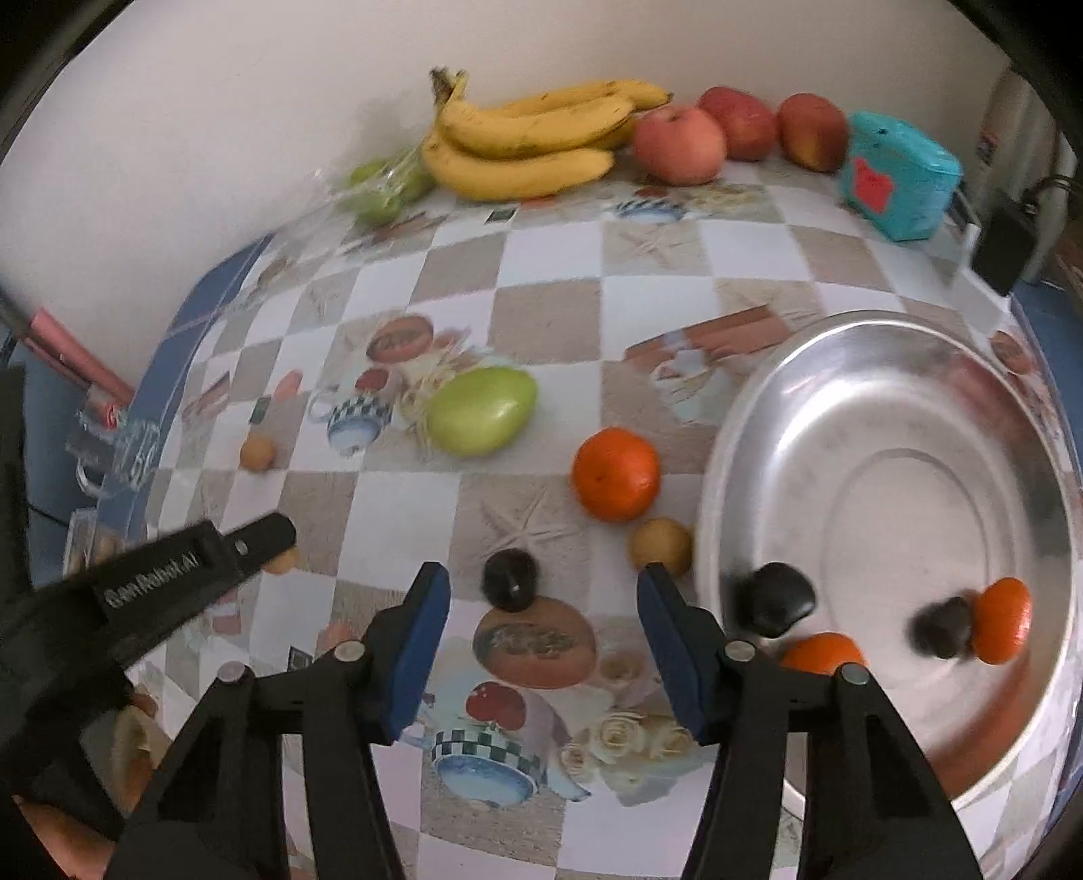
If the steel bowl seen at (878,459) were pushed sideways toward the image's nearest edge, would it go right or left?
Right.
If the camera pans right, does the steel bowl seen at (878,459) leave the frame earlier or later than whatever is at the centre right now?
Later.
